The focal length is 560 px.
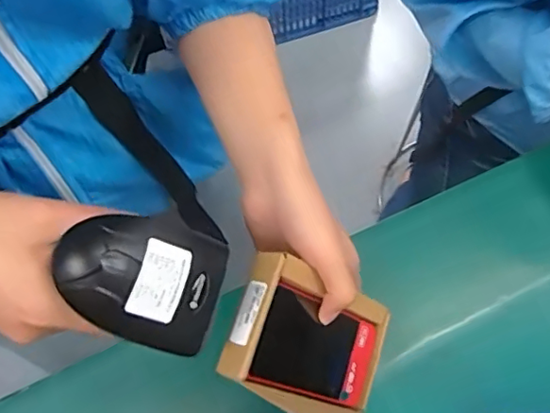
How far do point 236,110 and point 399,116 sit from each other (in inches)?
47.56

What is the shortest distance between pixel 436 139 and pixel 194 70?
1.625 feet

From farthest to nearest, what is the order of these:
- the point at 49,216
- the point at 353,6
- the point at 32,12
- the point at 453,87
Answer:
the point at 353,6 > the point at 453,87 > the point at 49,216 > the point at 32,12

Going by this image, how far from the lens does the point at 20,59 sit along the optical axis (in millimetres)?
286

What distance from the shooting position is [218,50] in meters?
0.377

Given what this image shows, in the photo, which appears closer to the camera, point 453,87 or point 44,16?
point 44,16

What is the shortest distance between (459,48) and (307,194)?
0.349 metres

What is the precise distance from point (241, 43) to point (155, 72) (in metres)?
0.098

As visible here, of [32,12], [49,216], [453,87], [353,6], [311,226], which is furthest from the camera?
[353,6]

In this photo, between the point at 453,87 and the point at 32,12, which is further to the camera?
the point at 453,87

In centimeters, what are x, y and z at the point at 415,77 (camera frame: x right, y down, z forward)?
(38.1, -34.7, 146.7)

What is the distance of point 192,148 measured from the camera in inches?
20.15

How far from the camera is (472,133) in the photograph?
749 millimetres

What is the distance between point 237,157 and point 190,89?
11.2 centimetres

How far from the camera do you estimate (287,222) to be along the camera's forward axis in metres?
0.375

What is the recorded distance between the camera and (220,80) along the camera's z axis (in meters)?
0.382

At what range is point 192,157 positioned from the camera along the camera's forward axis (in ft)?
1.729

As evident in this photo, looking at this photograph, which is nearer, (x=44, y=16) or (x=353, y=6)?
(x=44, y=16)

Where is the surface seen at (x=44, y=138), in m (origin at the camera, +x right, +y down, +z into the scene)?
(-0.155, -0.047, 0.409)

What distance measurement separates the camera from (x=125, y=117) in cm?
44.6

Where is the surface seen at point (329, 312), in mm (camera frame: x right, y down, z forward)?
(39, 71, 378)

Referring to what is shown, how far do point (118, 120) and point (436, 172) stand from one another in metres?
0.499

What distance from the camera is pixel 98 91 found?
424 mm
